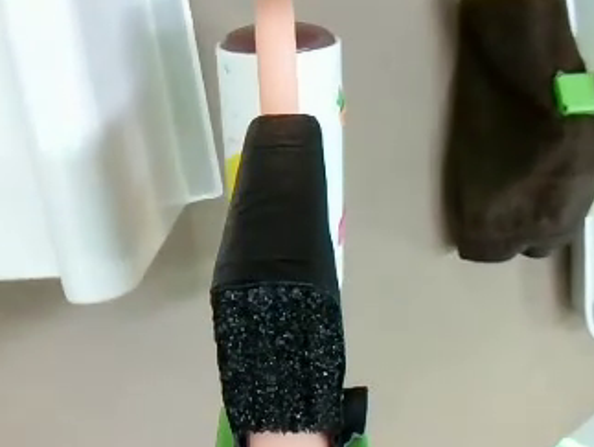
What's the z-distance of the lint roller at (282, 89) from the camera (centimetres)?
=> about 17.4 cm
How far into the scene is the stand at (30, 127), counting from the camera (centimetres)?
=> about 19.2 cm
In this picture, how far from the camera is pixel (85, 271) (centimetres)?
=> about 20.4 cm
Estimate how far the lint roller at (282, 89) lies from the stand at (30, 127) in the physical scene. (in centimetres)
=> about 8.0 cm
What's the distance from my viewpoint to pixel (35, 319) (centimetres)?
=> about 28.2 cm
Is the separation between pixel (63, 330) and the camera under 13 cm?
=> no
